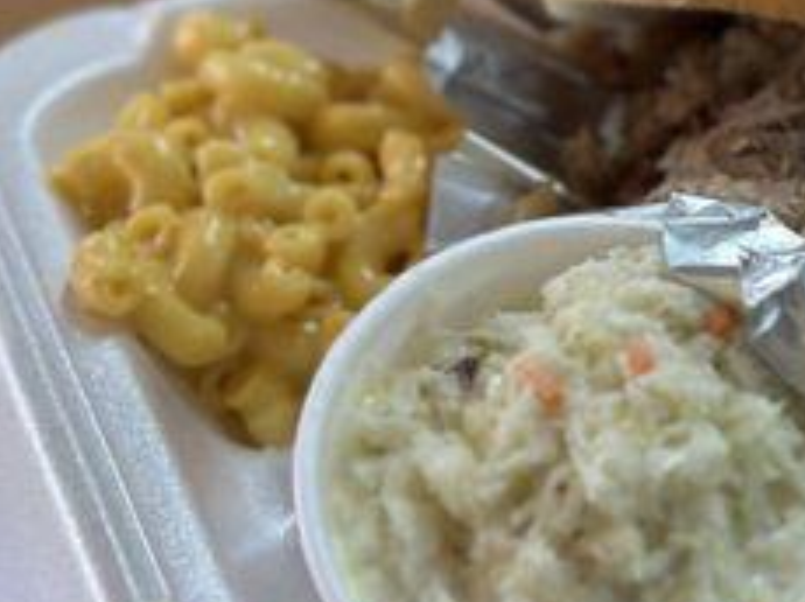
Which of these two is further from the camera: the surface at (572,362), the surface at (334,138)?
The surface at (334,138), it's more distant.
Depth estimate for the surface at (260,78), please.
It's about 429 millimeters away.
Let me know the depth of the macaroni and cheese.
Close to 411 millimeters.
Work out how far the surface at (334,138) is from the macaroni and cheese at (253,211).
Around 26 millimeters, point to point.
Give me the range from the camera to the surface at (99,215).
Its depth is about 418 millimeters.
